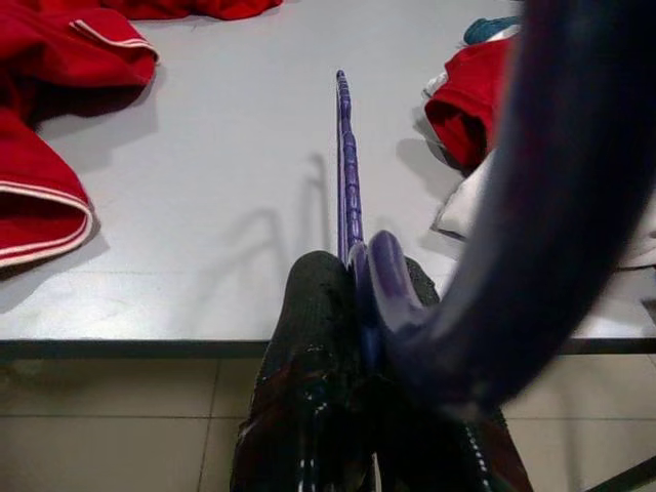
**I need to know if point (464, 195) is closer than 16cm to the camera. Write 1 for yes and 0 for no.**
0

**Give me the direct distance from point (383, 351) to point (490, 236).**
The 3D distance between point (383, 351) and point (490, 236) comes to 2.6cm.

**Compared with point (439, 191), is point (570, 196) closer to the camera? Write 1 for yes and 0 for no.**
1

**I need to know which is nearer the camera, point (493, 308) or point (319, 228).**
Between point (493, 308) and point (319, 228), the lens is nearest to point (493, 308).

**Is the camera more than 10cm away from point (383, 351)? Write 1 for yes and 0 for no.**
0

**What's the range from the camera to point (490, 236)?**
Measured from the camera, point (490, 236) is 5.3cm away.

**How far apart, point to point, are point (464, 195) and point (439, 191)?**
Taking depth into account, point (464, 195) and point (439, 191) are 4.8cm apart.

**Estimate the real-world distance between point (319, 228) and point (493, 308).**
Point (319, 228) and point (493, 308) are 20.4cm apart.

